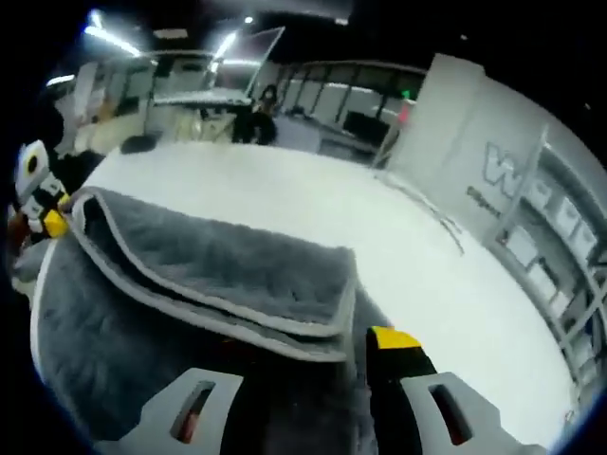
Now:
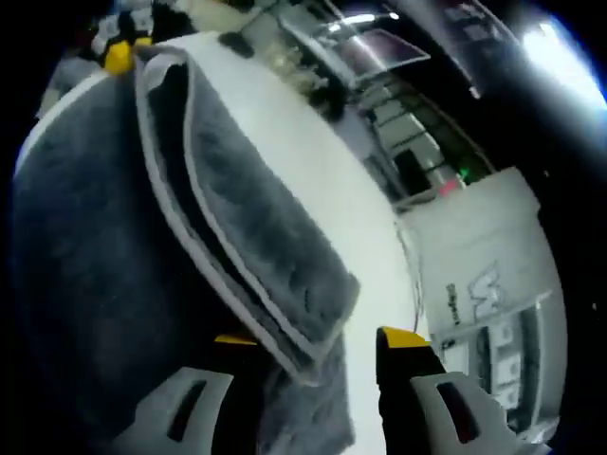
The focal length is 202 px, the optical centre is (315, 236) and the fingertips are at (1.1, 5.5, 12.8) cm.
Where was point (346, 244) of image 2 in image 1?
[333, 226]
